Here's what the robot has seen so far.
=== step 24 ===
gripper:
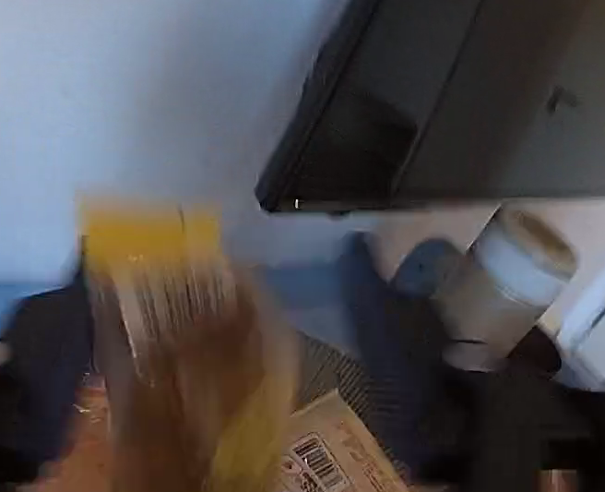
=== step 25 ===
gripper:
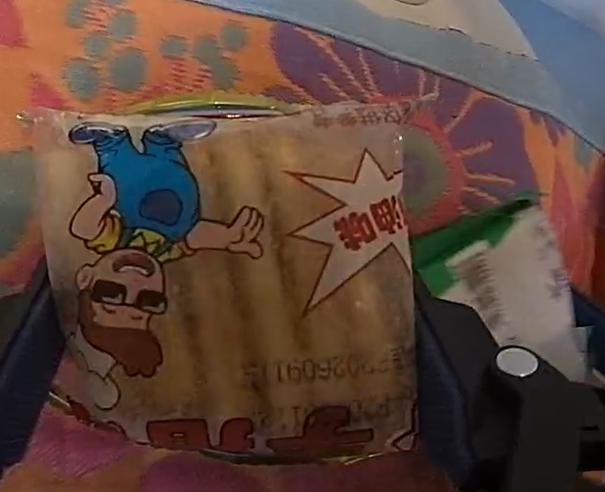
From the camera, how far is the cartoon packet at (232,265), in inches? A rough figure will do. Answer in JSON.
{"value_in": 4}

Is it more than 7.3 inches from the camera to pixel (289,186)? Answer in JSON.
{"value": false}

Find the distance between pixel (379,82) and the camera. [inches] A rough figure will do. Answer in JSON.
{"value_in": 7}

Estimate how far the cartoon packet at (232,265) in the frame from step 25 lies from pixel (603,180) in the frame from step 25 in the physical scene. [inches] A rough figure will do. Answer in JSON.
{"value_in": 8}

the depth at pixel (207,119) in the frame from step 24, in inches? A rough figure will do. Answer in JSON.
{"value_in": 14}

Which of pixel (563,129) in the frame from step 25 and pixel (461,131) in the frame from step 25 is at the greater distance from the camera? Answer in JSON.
{"value": "pixel (563,129) in the frame from step 25"}

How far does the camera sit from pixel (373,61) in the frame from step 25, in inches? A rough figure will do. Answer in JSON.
{"value_in": 7}

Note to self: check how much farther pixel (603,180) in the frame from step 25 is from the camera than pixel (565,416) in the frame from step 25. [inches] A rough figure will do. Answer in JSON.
{"value_in": 6}

